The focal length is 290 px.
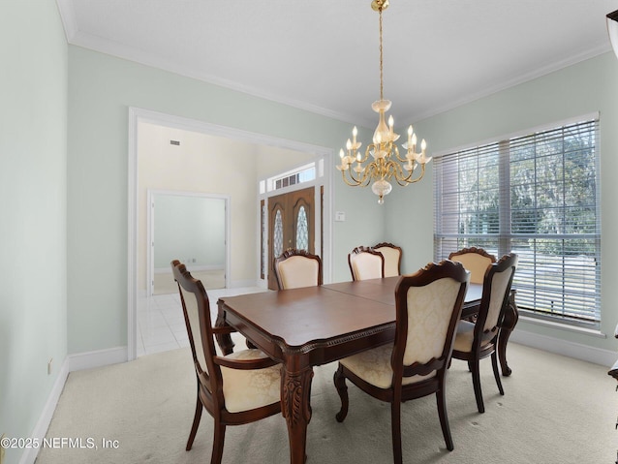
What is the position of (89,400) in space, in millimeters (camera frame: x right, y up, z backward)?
(-1511, -1162, -2028)

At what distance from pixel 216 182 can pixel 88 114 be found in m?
3.66

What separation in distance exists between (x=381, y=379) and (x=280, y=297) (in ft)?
2.75

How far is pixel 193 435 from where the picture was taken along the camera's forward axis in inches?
60.9

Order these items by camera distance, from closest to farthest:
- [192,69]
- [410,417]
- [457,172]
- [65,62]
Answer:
[410,417], [65,62], [192,69], [457,172]

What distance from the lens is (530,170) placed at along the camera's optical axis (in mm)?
3072

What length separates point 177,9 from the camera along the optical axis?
222 centimetres

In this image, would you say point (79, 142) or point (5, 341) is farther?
point (79, 142)

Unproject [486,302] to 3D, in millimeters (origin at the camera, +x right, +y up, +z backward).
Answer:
(1092, -434, -1804)

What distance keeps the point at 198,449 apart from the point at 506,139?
3896 mm

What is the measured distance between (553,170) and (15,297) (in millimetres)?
4168

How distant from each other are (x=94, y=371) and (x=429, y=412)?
2.64 m

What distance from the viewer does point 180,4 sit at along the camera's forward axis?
7.12 feet

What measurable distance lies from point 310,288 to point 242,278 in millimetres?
4238

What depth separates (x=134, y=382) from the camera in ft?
7.54

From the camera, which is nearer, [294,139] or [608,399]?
[608,399]

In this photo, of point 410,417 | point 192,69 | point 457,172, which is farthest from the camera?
point 457,172

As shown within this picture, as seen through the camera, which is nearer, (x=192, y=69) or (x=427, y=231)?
(x=192, y=69)

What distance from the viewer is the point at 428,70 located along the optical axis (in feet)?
9.85

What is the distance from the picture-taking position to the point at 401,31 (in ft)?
7.92

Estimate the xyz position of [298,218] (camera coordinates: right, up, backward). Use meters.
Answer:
(-0.17, 0.24, -5.11)

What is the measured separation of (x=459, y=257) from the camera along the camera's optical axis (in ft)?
9.51

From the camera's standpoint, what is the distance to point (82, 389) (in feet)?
7.11
